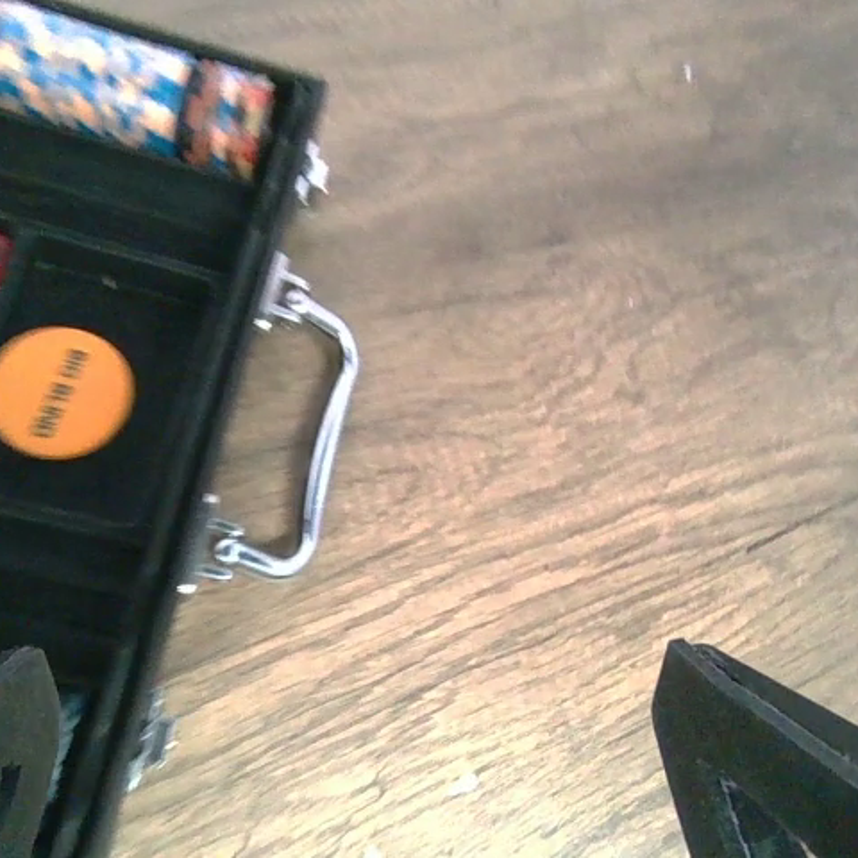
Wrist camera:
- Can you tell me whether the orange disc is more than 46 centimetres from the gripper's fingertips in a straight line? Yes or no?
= No
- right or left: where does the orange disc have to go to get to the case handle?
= right
